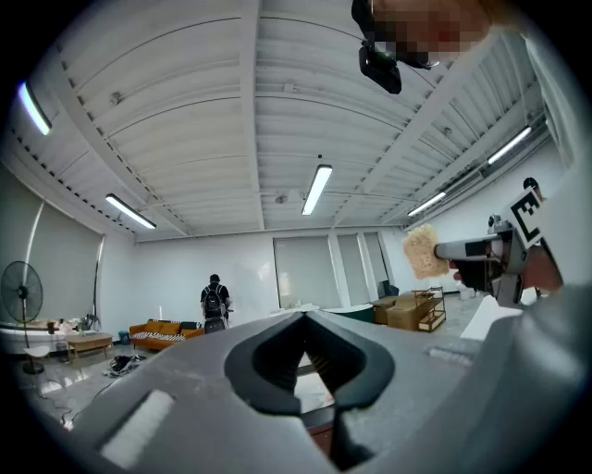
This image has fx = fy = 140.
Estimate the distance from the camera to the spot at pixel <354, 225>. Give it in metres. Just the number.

3.5

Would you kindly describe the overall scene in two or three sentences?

This is a wide fisheye view of a bright, white-walled room with a ribbed ceiling and long strip lights. A person wearing a backpack stands near the far wall, with furniture and a large fan to the left and boxes to the right. Dark gripper jaws are in the foreground, and someone close to the camera is partly visible at the upper right.

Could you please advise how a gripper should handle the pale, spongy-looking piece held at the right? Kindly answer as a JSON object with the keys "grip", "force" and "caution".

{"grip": "pinch it by opposite sides", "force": "gentle", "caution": "it looks soft, so avoid squashing or tearing it"}

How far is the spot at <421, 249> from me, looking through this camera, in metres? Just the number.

0.2

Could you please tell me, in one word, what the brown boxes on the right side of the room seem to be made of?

Cardboard

